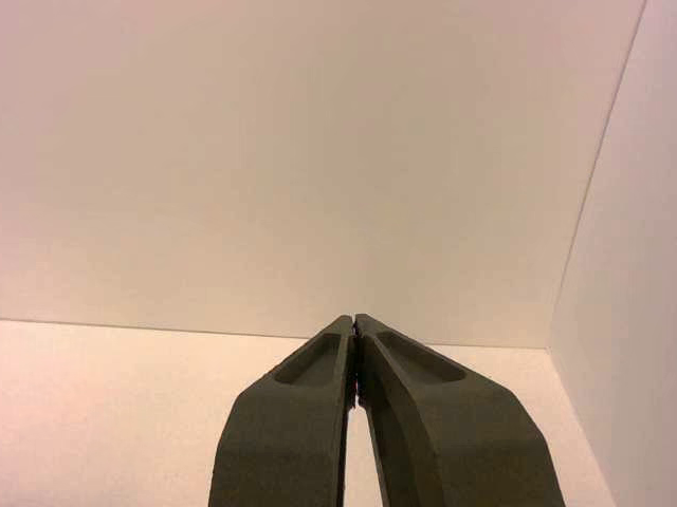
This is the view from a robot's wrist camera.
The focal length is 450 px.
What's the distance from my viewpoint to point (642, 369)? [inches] Around 17.0 inches
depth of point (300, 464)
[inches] Around 2.7 inches
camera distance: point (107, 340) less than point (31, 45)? No
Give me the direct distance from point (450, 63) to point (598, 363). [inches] Around 14.1 inches
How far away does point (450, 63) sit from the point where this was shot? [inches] Around 17.8 inches
